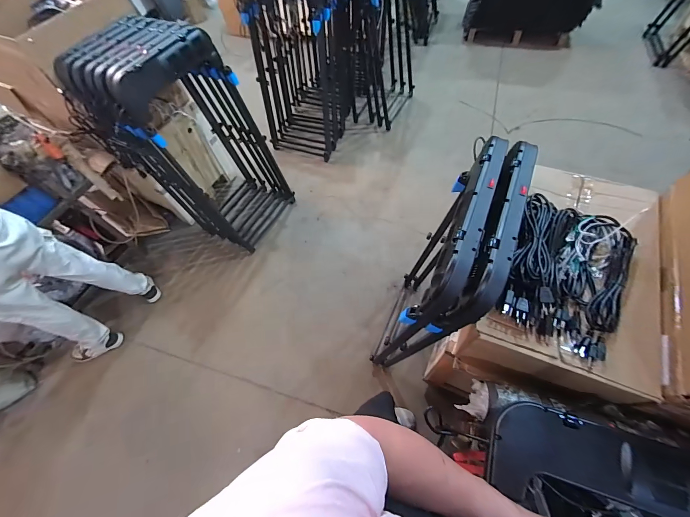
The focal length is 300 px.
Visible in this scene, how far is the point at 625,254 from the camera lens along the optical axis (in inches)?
27.22

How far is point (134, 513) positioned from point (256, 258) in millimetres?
1357

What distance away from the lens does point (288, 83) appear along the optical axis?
249.5cm

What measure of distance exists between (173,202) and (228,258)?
1.622 ft

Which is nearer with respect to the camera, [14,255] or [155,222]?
[14,255]

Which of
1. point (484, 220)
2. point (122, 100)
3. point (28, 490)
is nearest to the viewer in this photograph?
point (484, 220)

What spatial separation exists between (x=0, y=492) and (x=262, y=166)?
2109 mm

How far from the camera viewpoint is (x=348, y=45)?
2.035 m

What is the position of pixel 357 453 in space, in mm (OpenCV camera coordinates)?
(12, 199, 309)

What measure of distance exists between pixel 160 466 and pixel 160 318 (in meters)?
0.765

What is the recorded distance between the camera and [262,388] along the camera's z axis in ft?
4.954

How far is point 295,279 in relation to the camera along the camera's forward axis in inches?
72.43

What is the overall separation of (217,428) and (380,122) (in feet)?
7.763

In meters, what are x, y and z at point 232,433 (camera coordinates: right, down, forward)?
(-0.545, 0.851, 1.472)

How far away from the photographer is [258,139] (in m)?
1.784

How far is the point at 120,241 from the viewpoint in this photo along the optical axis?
1.857m

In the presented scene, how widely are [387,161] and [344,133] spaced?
0.505 meters

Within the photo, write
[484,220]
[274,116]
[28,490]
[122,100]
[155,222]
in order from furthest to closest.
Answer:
[274,116] > [155,222] > [28,490] > [122,100] > [484,220]

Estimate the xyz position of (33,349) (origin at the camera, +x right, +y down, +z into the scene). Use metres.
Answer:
(-1.743, 0.509, 1.694)

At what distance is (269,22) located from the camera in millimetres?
1942

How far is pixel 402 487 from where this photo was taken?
418 millimetres

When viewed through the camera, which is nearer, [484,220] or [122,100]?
[484,220]
